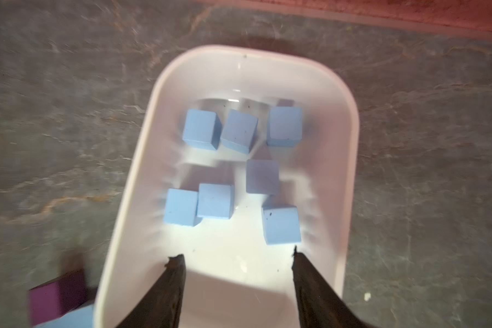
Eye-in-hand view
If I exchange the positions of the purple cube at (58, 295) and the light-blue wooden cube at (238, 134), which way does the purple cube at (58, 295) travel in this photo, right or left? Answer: right
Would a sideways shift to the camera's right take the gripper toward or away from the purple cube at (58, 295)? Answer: away from
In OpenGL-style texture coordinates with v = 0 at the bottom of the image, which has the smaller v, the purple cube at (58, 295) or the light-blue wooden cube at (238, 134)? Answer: the purple cube
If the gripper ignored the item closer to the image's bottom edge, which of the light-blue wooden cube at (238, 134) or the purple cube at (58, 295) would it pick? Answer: the light-blue wooden cube
